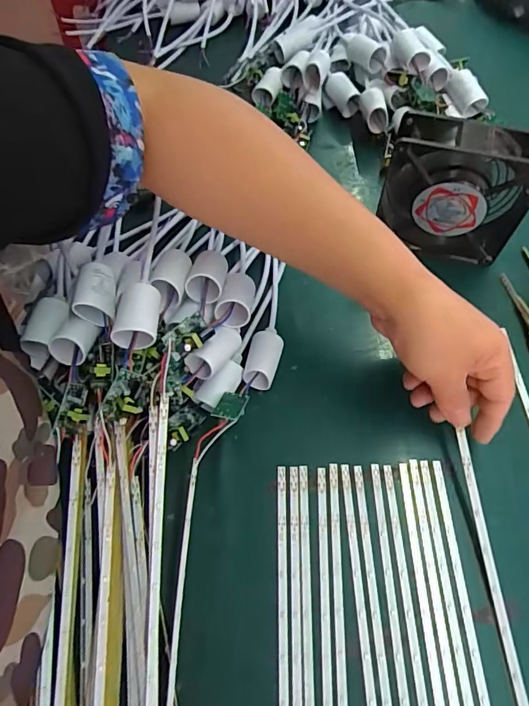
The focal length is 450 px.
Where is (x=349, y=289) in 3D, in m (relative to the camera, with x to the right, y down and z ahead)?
(0.062, -0.047, 0.330)

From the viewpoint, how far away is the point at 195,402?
378 mm

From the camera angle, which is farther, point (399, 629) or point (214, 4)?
point (214, 4)

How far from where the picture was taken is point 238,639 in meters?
0.313

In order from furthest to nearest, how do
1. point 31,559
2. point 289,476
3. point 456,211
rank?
point 456,211 → point 289,476 → point 31,559

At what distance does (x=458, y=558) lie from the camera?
328mm

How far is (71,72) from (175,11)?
502 millimetres

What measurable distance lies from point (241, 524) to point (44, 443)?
0.502ft

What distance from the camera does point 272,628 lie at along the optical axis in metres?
0.315

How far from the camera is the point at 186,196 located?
33.4cm

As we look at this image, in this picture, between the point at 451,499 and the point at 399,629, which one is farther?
the point at 451,499

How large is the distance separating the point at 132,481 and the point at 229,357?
12.0cm

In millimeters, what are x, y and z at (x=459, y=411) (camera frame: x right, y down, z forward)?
(143, 43, 330)

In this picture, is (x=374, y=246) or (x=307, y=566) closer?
(x=374, y=246)

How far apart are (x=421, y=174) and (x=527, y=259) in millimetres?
152

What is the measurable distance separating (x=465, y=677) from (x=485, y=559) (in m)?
0.075

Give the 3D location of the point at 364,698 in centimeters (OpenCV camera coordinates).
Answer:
(6.5, 22.4, 29.3)

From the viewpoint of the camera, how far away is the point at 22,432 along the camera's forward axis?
0.912 ft

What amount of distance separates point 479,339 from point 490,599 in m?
0.182

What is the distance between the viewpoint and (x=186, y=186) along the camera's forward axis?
0.328 metres

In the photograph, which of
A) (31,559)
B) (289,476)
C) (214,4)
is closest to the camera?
(31,559)

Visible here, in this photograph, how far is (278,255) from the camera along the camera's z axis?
0.348m

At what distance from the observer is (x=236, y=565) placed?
331 mm
